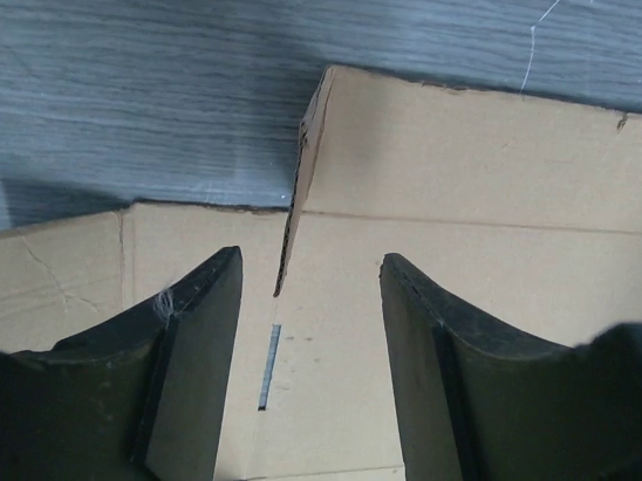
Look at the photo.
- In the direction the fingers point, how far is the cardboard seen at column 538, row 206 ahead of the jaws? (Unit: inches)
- 1.9 in.
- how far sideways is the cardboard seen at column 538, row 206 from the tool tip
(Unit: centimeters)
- Right by 10.4 cm.
